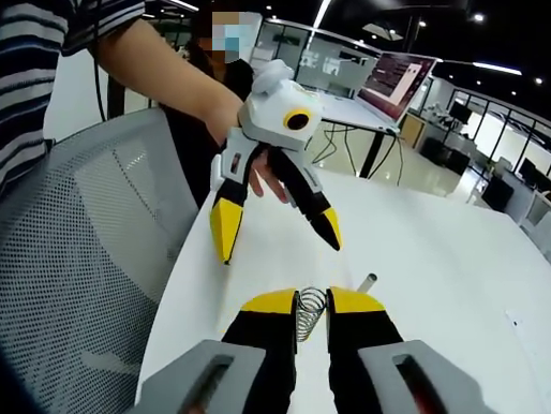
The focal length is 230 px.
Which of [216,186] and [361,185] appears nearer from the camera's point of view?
[216,186]

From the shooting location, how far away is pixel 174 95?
0.23 metres

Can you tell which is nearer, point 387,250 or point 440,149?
point 387,250

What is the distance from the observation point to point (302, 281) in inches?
11.09

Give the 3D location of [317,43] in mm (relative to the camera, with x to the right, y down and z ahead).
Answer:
(886, -3867, 4294)

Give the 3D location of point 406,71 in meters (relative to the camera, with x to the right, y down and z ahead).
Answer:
(0.379, -0.403, 0.500)

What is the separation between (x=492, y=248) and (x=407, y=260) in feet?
1.24

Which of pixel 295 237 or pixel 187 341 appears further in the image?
pixel 295 237

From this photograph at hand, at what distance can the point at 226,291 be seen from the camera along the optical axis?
0.25 meters

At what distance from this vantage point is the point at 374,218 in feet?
1.43

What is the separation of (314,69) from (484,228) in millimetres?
5332

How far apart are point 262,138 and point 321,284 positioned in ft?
0.64

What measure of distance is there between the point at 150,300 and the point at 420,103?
242.24 inches

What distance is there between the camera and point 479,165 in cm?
354.4

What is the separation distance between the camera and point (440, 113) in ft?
12.17

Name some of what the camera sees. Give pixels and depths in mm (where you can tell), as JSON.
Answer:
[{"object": "grey mesh chair", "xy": [72, 261]}, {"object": "spring", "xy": [312, 315]}, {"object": "pin", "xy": [366, 281], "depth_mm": 232}]

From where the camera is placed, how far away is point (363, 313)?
77 mm

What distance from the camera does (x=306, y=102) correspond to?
0.661 feet
